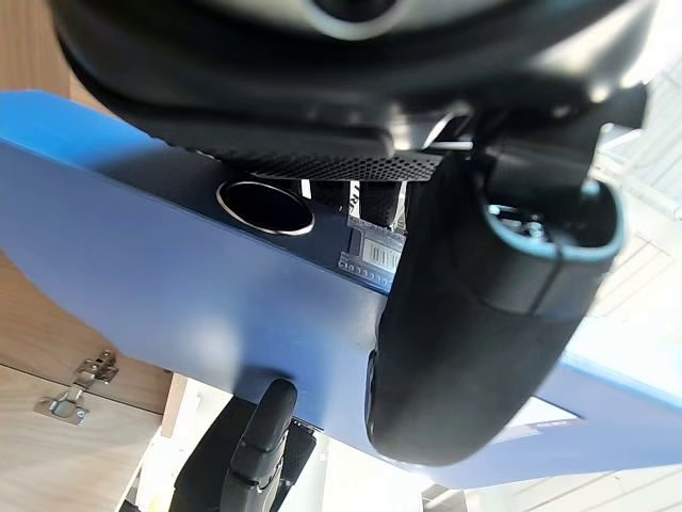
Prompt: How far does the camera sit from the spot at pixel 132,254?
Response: Approx. 0.110 meters.

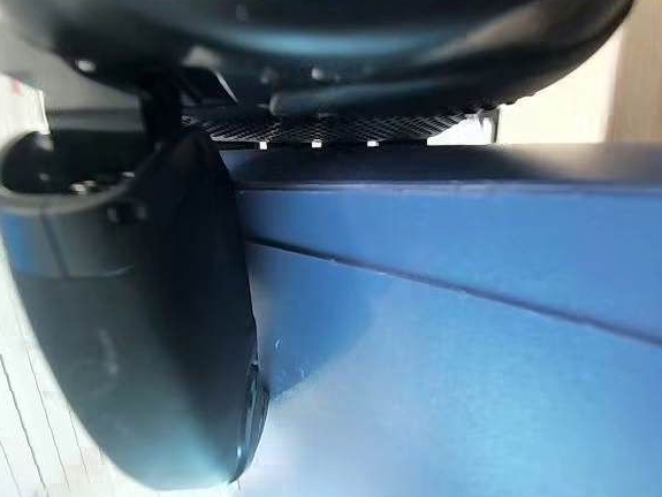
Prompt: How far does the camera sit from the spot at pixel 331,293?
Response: Approx. 0.087 meters.

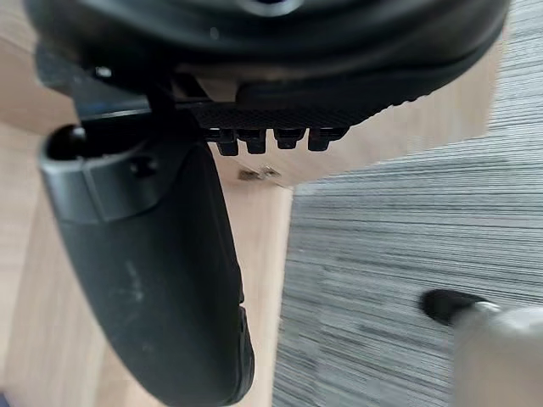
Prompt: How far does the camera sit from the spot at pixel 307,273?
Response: Approx. 0.686 meters.

